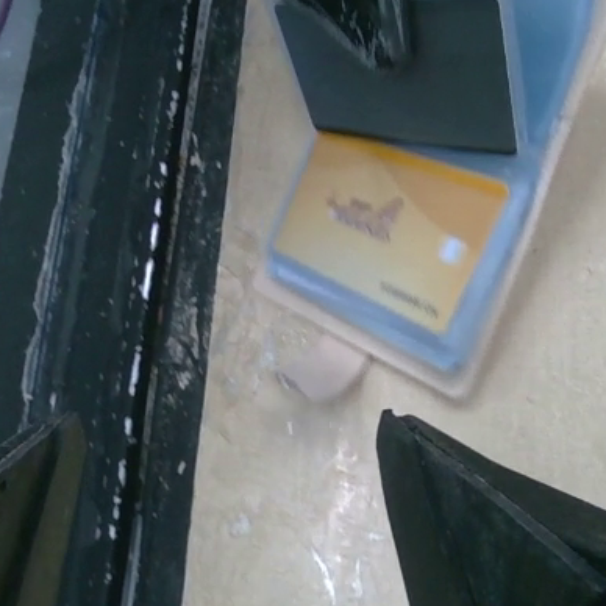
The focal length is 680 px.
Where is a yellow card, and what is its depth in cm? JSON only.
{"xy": [389, 222], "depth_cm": 25.3}
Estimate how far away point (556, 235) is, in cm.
24.5
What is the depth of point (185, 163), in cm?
34.0
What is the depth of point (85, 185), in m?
0.358
